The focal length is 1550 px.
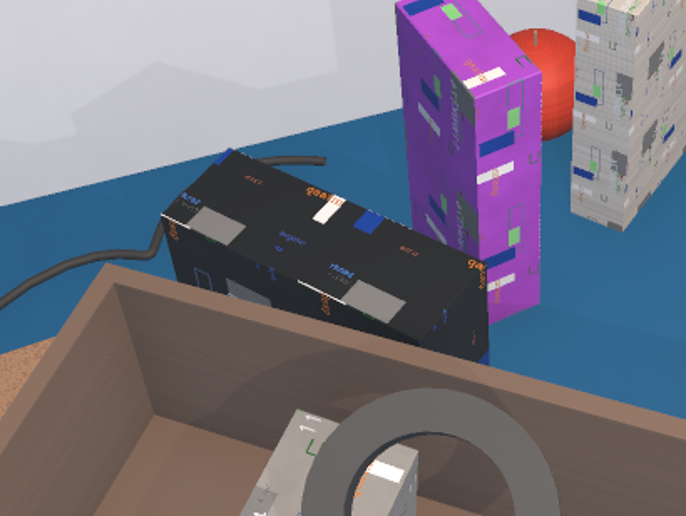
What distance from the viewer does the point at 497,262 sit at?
89.3cm

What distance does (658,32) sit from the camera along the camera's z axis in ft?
2.899

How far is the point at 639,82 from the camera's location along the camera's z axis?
0.890 m

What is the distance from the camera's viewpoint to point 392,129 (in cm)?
105.2

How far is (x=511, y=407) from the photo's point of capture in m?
0.755

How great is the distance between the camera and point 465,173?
33.48 inches

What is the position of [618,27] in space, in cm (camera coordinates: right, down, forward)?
(14.8, -12.4, 86.0)

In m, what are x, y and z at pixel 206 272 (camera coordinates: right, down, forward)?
(-0.078, 0.008, 0.893)

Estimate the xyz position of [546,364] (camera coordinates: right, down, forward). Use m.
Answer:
(0.118, 0.062, 0.906)

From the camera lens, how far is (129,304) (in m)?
0.827

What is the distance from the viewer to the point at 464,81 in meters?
0.805

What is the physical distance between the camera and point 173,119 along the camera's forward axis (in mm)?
1227
